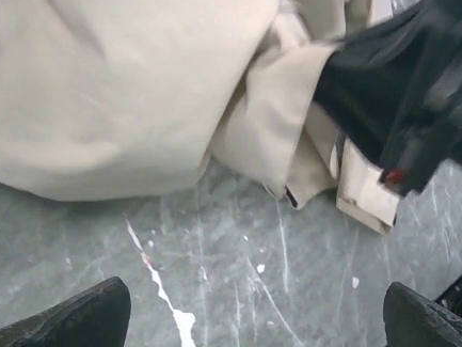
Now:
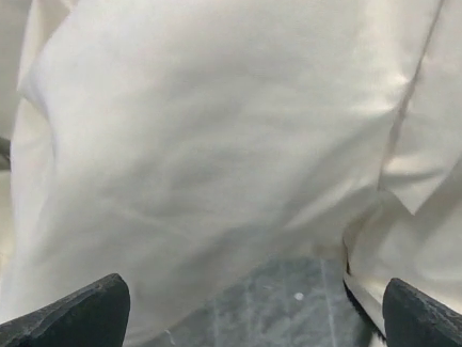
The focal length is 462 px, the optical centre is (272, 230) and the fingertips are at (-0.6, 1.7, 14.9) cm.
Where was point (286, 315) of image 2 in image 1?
[232, 176]
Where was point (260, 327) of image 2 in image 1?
[207, 186]
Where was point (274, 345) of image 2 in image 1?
[221, 206]
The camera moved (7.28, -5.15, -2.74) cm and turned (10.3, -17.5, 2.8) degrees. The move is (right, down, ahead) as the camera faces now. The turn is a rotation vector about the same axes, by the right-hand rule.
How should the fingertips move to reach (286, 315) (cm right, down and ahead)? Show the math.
Same point in image 1: (232, 176)
Lens distortion: small
With the camera's turn undone = (232, 176) rotated by (-10.3, 17.5, -2.8) degrees = (374, 258)
Shift in x = 374 - 286 = 88 px
Pixels from centre = 374 - 272 = 102 px
Depth = (focal length · move right - pixels from centre · move ahead) / shift = (462 · 7.28 - 102 · (-2.74)) / 88 = (3363.36 - (-279.48)) / 88 = 3642.84 / 88 = 41.4 cm
Right of the camera = (x - centre x) · depth / focal length = (286 - 272) · 41.4 / 462 = 1.3 cm
Down from the camera = (y - centre y) · depth / focal length = (315 - 230) · 41.4 / 462 = 7.6 cm
Offset = (right, down, depth) - fingertips = (1.3, 7.6, 41.4) - (-0.6, 1.7, 14.9) = (1.9, 5.9, 26.5) cm
Between the fingers? no
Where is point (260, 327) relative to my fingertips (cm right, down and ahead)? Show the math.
Same point in image 1: (207, 186)
Lens distortion: small
With the camera's turn undone = (207, 186) rotated by (-10.3, 17.5, -2.8) degrees = (350, 270)
Shift in x = 350 - 260 = 90 px
Pixels from centre = 350 - 272 = 78 px
Depth = (focal length · move right - pixels from centre · move ahead) / shift = (462 · 7.28 - 78 · (-2.74)) / 90 = (3363.36 - (-213.72)) / 90 = 3577.08 / 90 = 39.7 cm
Right of the camera = (x - centre x) · depth / focal length = (260 - 272) · 39.7 / 462 = -1.0 cm
Down from the camera = (y - centre y) · depth / focal length = (327 - 230) · 39.7 / 462 = 8.3 cm
Offset = (right, down, depth) - fingertips = (-1.0, 8.3, 39.7) - (-0.6, 1.7, 14.9) = (-0.4, 6.6, 24.8) cm
Between the fingers? no
